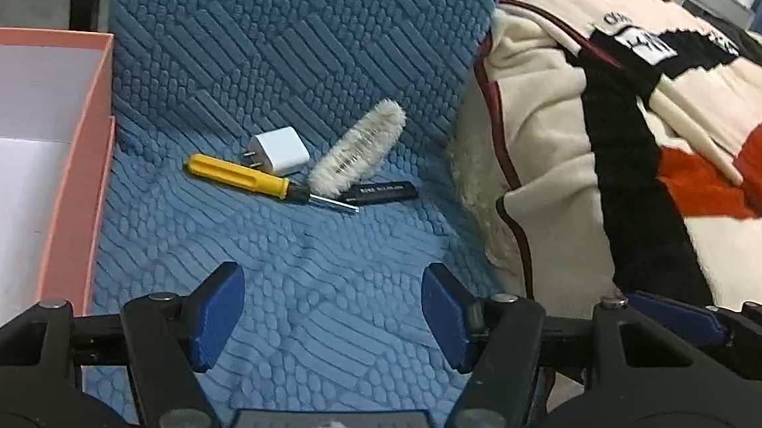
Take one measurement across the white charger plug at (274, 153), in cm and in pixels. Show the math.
Physical size ~ 4.5 cm
Endpoints: (268, 131), (282, 177)
Size in the image = sqrt((282 - 268)**2 + (177 - 131)**2) = 48 px
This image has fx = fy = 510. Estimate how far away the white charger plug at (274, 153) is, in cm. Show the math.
Depth = focal length * physical size / size in the image = 510 * 4.5 / 48 = 47.8 cm
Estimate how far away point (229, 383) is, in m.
0.299
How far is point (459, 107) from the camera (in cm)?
52.8
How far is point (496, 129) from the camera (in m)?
0.440
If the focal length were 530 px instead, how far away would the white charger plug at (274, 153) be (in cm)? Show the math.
Depth = focal length * physical size / size in the image = 530 * 4.5 / 48 = 49.7 cm
